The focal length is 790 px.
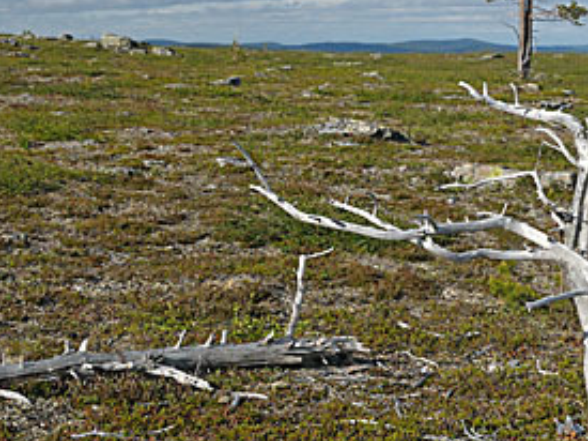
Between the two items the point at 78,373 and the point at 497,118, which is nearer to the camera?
the point at 78,373

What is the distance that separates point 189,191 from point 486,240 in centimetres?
880

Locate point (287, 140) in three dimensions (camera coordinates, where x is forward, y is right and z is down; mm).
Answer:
(31214, -234, -3220)

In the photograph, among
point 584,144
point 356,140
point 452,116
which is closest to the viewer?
point 584,144

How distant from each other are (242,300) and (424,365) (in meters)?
3.92

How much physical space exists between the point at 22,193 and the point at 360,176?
10108mm

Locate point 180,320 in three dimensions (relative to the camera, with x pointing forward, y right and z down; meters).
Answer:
(13.76, -1.94, 1.70)

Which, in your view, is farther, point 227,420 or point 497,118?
point 497,118

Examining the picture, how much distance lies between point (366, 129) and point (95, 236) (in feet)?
50.2

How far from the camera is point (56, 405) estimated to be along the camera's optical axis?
10895mm

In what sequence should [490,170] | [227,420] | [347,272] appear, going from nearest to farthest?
1. [227,420]
2. [347,272]
3. [490,170]

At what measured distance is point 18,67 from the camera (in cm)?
5599

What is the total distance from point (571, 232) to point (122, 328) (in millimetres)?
8164

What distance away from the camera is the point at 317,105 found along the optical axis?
41346mm

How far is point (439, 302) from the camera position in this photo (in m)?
15.1

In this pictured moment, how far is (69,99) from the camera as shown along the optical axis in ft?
139

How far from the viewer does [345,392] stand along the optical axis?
11.5m

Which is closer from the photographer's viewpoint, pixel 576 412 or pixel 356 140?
pixel 576 412

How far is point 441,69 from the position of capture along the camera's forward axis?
65.6m

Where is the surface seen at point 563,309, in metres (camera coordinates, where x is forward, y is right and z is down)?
(14.88, 5.14, 1.68)

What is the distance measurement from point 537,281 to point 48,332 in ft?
31.8

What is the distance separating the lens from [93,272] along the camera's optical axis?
16.2m

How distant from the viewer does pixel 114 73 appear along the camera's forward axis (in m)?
54.2
